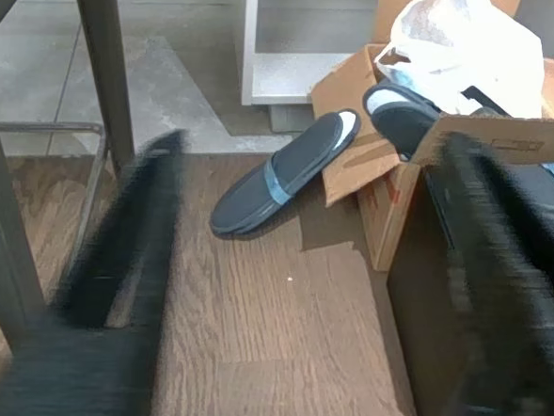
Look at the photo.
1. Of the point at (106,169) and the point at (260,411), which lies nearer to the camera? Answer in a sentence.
The point at (260,411) is closer to the camera.
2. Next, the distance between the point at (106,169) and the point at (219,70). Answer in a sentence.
The distance is about 15in.
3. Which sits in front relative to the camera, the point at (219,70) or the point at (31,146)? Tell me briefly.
Looks like the point at (31,146).
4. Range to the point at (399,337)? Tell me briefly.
Around 34in.
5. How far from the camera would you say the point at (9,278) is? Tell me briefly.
18in.
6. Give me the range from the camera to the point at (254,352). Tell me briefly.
Roughly 33in from the viewpoint.
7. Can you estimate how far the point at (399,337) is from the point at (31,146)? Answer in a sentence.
It comes to 28in.
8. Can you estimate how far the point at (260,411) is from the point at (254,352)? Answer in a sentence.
My estimate is 3in.
